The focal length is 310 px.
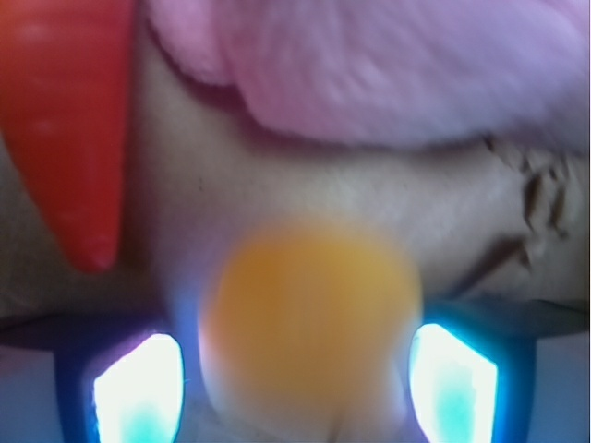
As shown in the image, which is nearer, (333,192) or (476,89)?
(476,89)

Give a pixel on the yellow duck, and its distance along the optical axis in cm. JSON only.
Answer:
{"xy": [309, 323], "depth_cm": 6.7}

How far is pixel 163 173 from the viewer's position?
5.6cm

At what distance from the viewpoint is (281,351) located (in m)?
0.067

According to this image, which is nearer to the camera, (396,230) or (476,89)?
(476,89)

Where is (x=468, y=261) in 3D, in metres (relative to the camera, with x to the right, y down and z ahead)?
(0.043, 0.008, 0.068)

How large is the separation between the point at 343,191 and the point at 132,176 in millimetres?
40

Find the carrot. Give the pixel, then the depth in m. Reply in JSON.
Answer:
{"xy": [78, 121], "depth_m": 0.034}

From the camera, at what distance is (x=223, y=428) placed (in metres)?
0.069

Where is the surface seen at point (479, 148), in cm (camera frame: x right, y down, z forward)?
(4.3, -1.7, 6.3)

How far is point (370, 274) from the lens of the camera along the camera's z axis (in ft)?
0.216

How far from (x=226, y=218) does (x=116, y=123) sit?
0.087 feet

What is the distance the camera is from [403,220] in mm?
64

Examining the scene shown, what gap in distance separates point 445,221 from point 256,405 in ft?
0.196

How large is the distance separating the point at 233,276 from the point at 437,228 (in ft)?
0.148

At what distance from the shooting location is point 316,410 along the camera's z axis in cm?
7.1

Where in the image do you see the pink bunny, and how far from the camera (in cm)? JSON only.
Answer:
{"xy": [388, 65], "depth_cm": 2.7}

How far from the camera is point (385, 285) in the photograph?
0.220ft

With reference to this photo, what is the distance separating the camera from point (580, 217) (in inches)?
2.65
